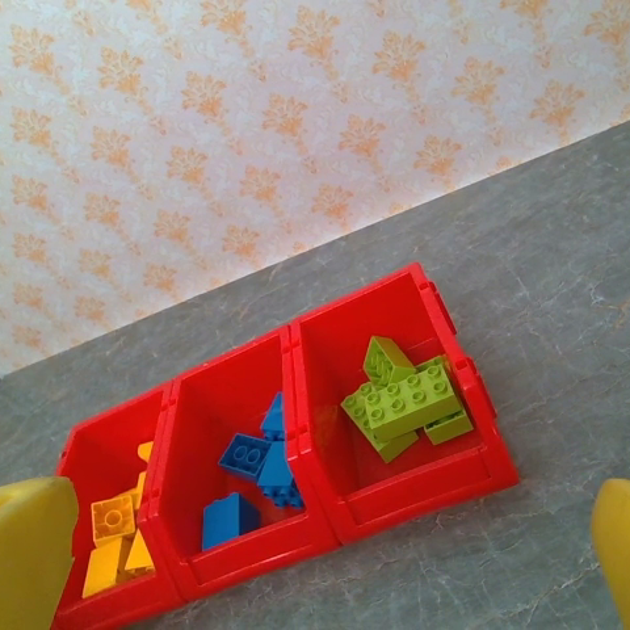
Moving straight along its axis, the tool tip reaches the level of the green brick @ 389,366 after 11.0 in.
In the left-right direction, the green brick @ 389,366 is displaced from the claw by 1.7 in right.
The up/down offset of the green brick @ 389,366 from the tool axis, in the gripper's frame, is 5.7 in down.
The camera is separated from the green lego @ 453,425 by 14.3 in.
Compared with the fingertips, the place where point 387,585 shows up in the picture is lower.
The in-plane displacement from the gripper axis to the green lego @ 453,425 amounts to 3.3 in right and 6.3 in down.
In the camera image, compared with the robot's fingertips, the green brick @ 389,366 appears higher.
